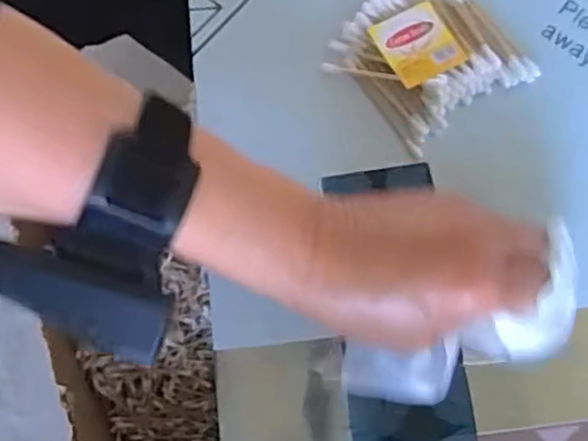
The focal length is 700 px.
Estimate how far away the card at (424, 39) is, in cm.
38.2
